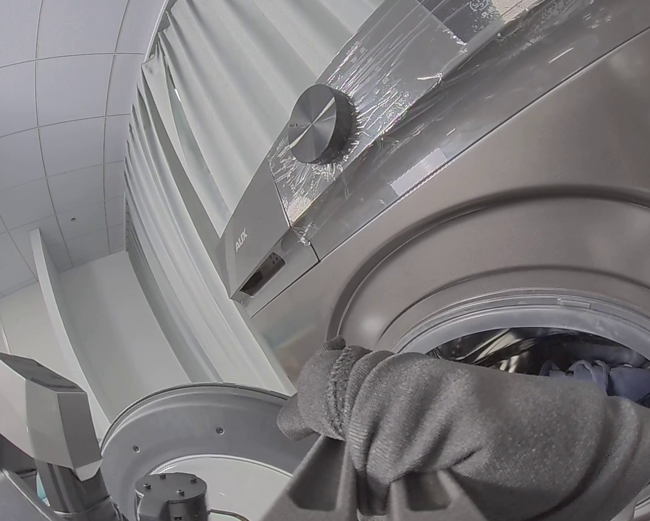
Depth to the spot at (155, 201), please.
It's roughly 1.750 m from the lens.
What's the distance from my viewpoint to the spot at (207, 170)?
I'd say 1.356 m.
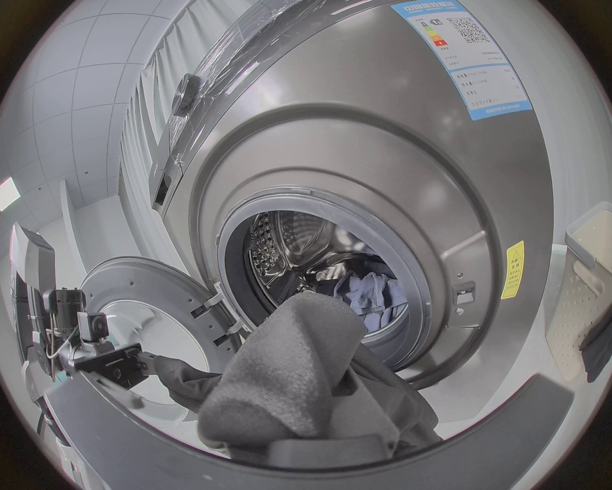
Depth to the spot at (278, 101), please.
It's roughly 0.110 m from the lens.
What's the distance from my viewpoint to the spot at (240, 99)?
I'd say 0.120 m.
